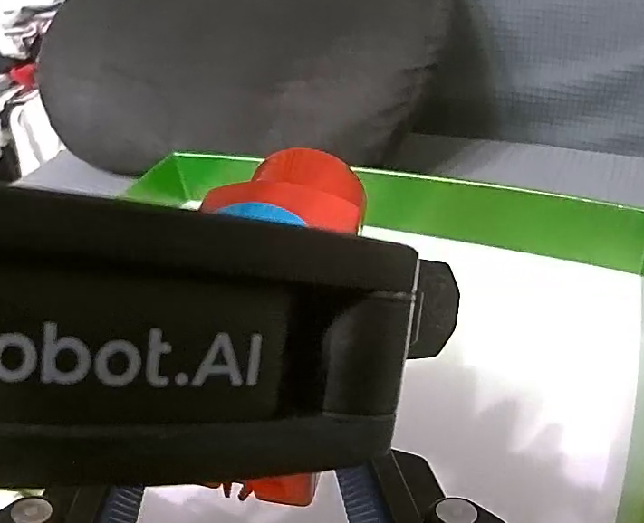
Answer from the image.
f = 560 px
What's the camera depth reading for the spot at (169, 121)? 0.404 meters
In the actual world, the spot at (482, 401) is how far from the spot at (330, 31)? 0.251 meters
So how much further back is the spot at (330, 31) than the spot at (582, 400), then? 0.126 meters
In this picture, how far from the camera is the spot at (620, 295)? 0.239 meters
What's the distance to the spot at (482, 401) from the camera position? 0.236 meters
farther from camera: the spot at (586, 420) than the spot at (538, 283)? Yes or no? no
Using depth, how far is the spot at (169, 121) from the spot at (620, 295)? 0.329 meters
